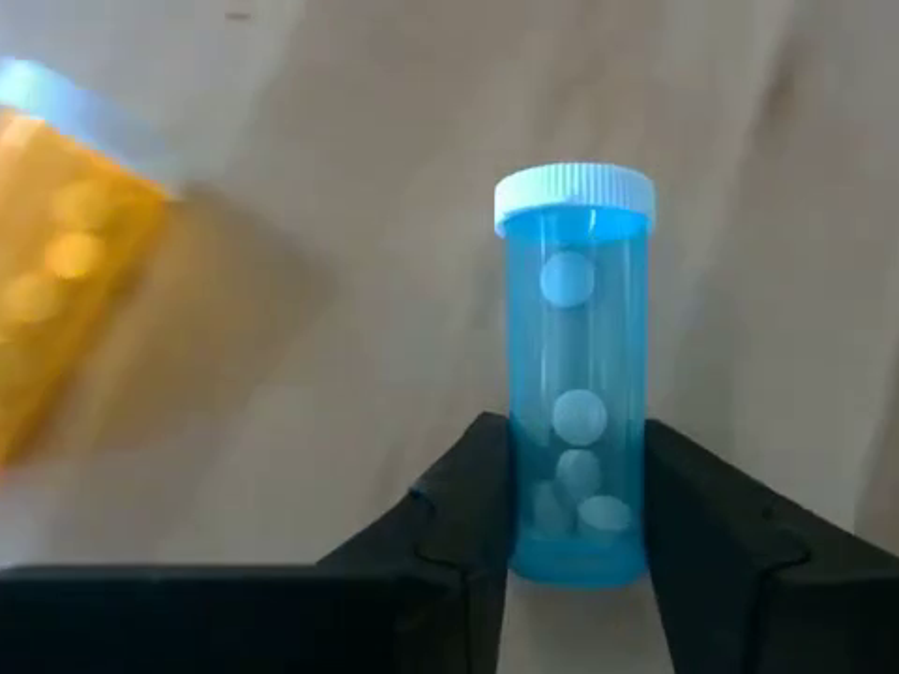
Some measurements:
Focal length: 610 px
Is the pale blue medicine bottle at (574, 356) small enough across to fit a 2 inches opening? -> yes
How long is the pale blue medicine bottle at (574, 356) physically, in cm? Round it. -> 6
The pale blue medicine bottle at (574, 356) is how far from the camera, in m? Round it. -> 0.09
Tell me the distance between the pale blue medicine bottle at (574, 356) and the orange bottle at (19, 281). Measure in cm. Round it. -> 8
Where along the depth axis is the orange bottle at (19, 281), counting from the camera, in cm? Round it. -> 9
